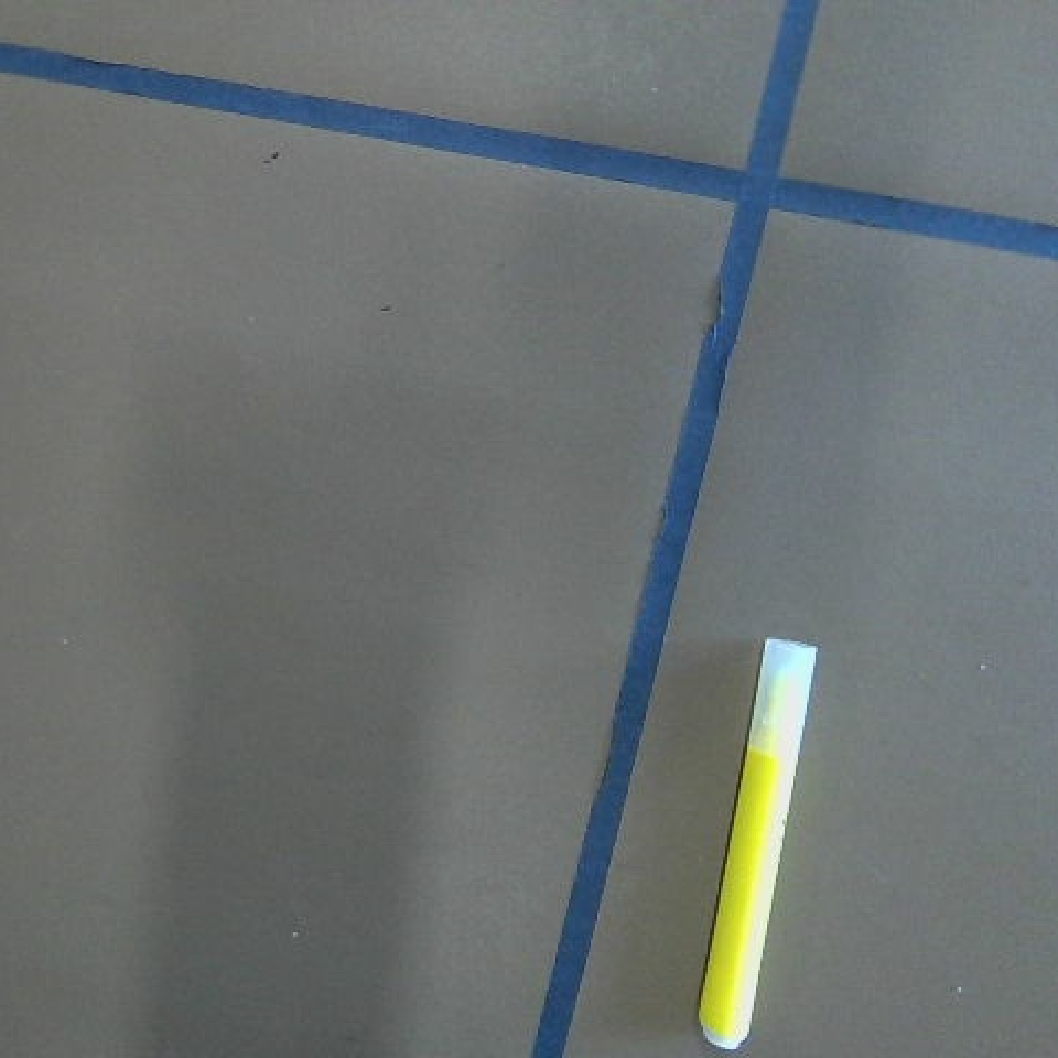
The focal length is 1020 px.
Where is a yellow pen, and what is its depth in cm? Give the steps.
Location: (757, 838)
Endpoints: (727, 839), (781, 849)
Size in the image = √((781 − 727)² + (849 − 839)²) = 55 px
True size ≈ 1.7 cm
Distance from the camera = focal length × true size / size in the image = 1020 × 1.7 / 55 = 31.5 cm
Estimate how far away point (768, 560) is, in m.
0.332
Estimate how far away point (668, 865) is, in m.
0.339
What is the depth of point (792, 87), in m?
0.326
